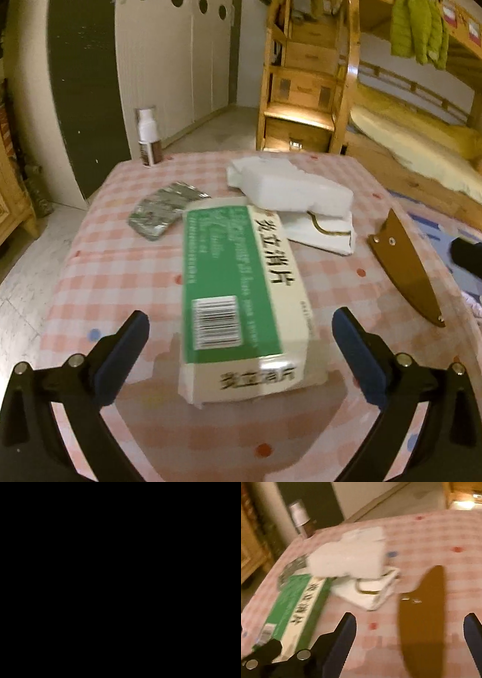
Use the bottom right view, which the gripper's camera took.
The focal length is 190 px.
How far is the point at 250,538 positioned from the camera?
1040 millimetres

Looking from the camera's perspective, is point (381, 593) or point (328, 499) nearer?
point (381, 593)

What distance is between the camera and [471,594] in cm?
19.3

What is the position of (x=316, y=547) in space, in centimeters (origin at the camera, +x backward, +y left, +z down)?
(-39.9, 9.9, -6.6)

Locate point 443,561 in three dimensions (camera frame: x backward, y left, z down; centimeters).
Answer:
(-24.5, -11.1, -2.4)

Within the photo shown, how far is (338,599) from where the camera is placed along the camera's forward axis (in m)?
0.262

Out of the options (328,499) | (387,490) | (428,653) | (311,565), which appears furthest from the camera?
(387,490)

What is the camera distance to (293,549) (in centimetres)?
43.6

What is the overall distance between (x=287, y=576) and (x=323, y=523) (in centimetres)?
97.5

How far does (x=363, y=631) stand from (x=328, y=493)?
3.855 feet

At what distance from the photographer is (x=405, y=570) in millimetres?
258

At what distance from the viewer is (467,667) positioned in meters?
0.140

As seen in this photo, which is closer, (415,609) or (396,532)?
(415,609)

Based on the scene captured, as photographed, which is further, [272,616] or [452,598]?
[272,616]

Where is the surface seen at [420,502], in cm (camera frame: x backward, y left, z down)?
(-137.5, -43.8, -60.7)

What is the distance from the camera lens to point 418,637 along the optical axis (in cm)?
17.4

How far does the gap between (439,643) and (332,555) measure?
0.166 metres

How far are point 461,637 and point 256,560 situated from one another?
1.236 m

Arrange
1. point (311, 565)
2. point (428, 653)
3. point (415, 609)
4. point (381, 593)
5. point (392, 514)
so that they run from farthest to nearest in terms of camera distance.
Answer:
point (392, 514) → point (311, 565) → point (381, 593) → point (415, 609) → point (428, 653)

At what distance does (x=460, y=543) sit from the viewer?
262mm

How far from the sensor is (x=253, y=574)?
136.0cm

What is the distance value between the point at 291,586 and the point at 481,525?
33.9 centimetres

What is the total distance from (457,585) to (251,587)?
141.9cm
